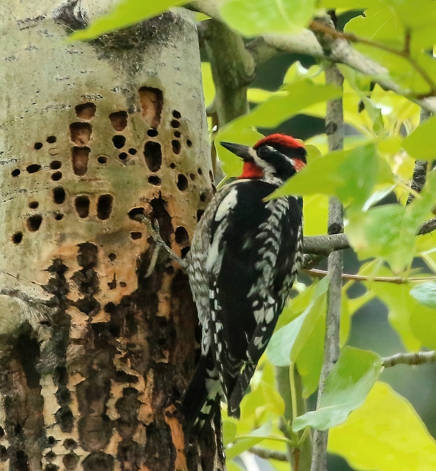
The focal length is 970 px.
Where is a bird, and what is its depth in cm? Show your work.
Location: (242, 272)
Endpoints: (202, 423), (275, 134)
Span in the image = sqrt((275 - 202)^2 + (423 - 134)^2) = 298 px
Actual span ≈ 19.5 cm
Distance from the camera = focal length * actual span / span in the image = 970 * 19.5 / 298 = 63.5 cm
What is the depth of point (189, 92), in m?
0.600
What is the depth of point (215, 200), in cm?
61.6
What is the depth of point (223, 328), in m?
0.602
